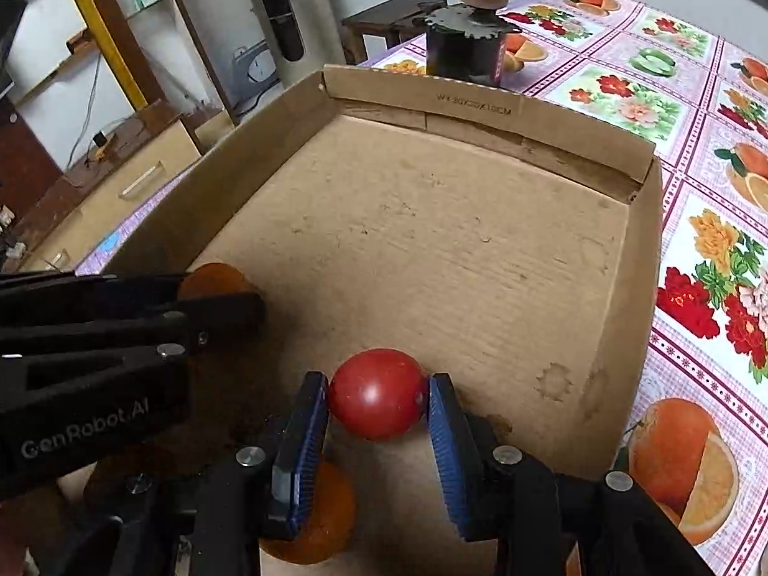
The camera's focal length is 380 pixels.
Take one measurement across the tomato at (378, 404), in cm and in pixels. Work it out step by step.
Real span ≈ 2.9 cm
Edges: (378, 348), (378, 441)
Span in pixels = 441 - 348 = 93 px
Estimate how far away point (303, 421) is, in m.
0.092
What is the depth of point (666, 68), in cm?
24.7
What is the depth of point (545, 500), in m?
0.061
